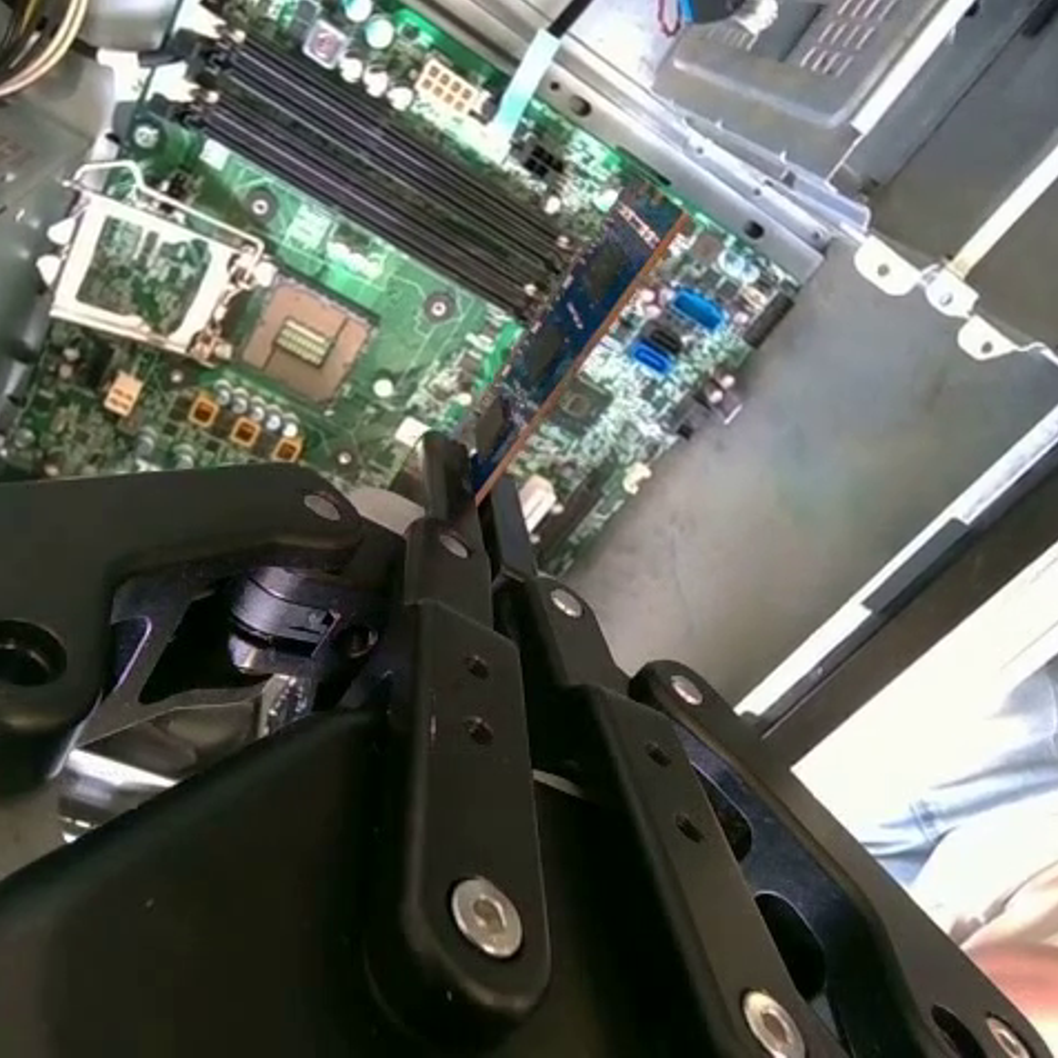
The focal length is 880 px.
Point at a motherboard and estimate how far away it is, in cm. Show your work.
Pixel: (321, 252)
Edges: (80, 200), (675, 441)
Apparent span = √((675 − 80)² + (441 − 200)²) = 642 px
Actual span ≈ 24.7 cm
Depth = focal length × actual span / apparent span = 880 × 24.7 / 642 = 33.9 cm
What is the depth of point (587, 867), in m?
0.081
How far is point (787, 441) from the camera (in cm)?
31.8
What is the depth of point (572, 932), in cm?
7.3
